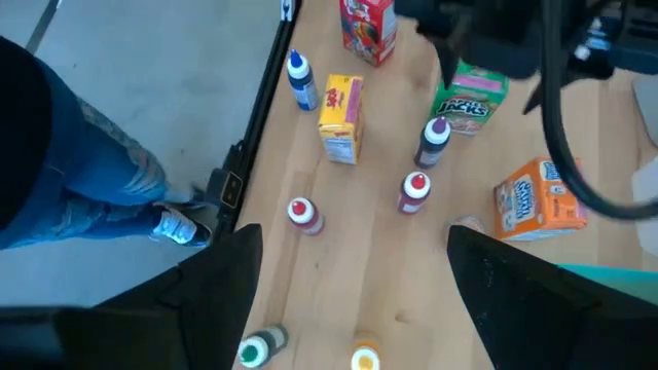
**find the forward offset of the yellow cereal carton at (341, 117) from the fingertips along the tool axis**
Around 28 centimeters forward.

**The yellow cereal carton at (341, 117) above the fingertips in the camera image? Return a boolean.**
True.

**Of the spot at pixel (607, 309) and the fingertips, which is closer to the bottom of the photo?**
The spot at pixel (607, 309) is nearer the bottom of the photo than the fingertips.

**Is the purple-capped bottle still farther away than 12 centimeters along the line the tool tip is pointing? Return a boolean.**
True

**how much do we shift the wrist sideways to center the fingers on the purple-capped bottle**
Probably 11 centimeters right.

